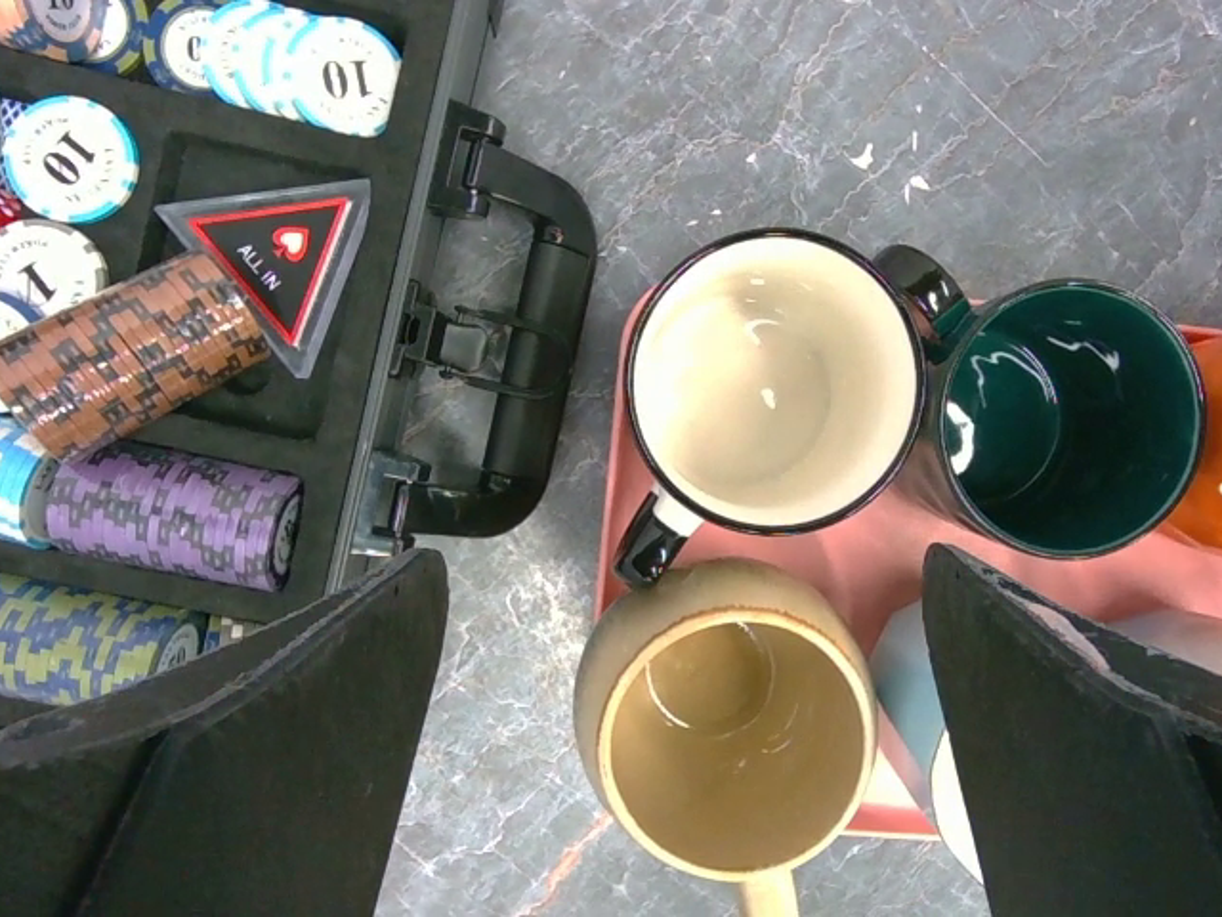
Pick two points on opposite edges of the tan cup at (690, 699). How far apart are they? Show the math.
Real size ≈ 9.8 cm
Endpoints: (588, 641), (860, 797)
Size in pixels = √((860 − 588)² + (797 − 641)²) = 314 px
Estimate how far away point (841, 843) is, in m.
0.348
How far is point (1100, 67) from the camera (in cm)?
34.4
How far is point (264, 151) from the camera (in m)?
0.271
